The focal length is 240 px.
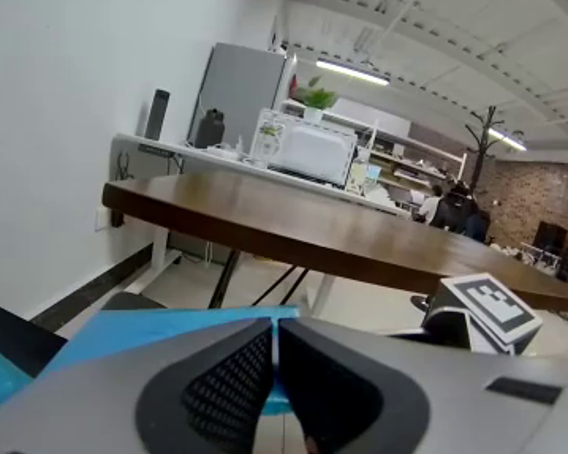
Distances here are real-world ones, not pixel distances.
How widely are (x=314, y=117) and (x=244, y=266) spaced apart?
1.17 m

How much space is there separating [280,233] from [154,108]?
0.96 m

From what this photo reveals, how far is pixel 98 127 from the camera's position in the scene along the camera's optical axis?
0.67 metres

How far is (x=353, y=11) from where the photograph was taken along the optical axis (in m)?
2.04

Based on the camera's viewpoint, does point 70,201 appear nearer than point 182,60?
Yes

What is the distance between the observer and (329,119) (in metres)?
3.76

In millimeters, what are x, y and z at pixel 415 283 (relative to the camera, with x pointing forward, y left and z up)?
(261, -152, -68)

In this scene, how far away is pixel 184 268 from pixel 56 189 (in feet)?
3.11

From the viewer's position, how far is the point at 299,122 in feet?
3.17

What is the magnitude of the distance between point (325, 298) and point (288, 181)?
2.472ft

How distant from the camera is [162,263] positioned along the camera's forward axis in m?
1.24

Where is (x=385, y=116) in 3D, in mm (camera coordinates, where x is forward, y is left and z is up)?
(3650, -1739, 1842)

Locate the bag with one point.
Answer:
[125,334]

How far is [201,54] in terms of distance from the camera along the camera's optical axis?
3.852ft

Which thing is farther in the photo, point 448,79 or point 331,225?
point 448,79

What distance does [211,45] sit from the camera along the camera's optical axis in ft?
4.05

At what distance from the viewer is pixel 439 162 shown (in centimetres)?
384.9

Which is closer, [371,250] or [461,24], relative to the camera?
[371,250]
